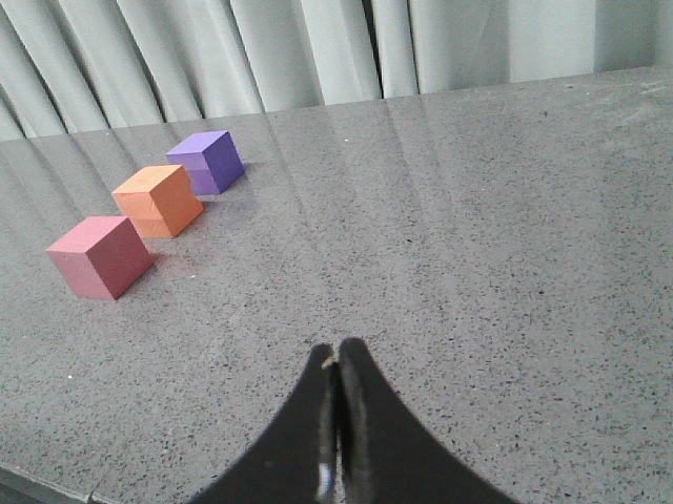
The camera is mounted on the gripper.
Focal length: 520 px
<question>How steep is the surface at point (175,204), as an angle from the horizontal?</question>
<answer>about 90°</answer>
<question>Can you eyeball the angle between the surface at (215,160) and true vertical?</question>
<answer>about 1°</answer>
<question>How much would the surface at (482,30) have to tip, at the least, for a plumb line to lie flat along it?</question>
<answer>about 3°</answer>
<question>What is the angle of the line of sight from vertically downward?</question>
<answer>about 57°</answer>
